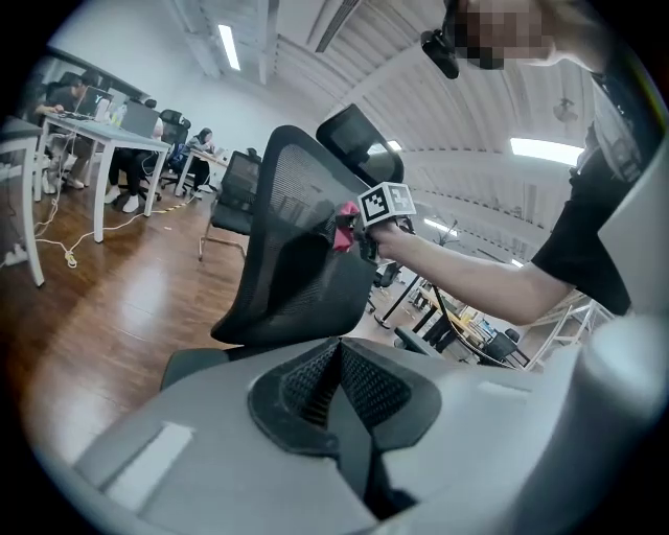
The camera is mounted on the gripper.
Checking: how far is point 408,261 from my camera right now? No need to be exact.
approx. 0.28 m
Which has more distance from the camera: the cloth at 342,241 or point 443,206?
point 443,206
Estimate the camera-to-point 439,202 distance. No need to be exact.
approx. 3.46 m
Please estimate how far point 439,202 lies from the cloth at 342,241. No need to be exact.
approx. 4.29 m
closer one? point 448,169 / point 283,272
point 283,272
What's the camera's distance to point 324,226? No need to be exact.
approx. 0.39 m
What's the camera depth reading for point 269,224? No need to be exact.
approx. 0.30 m
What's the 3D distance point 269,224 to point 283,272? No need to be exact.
approx. 0.11 m
